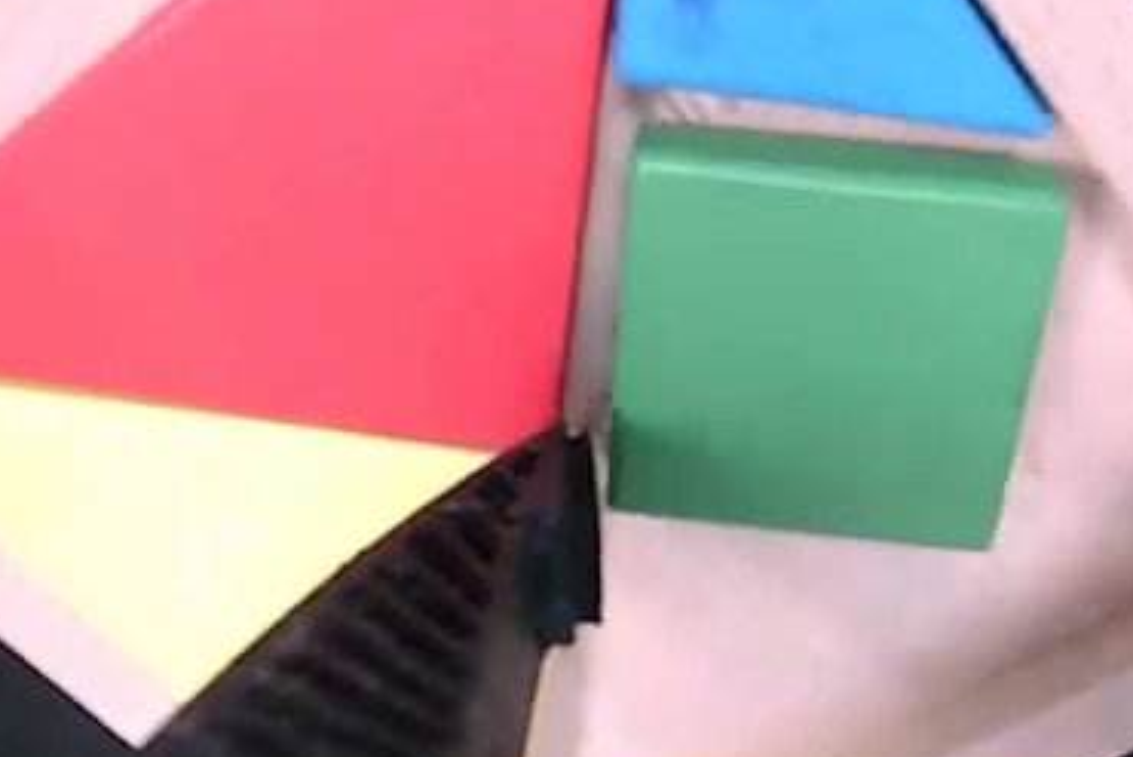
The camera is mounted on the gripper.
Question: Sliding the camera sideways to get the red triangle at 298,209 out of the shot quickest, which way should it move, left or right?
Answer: right

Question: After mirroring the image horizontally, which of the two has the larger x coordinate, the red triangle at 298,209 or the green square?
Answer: the red triangle

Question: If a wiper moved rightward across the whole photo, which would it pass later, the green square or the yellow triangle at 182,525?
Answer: the green square

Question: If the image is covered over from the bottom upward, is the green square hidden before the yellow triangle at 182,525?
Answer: no

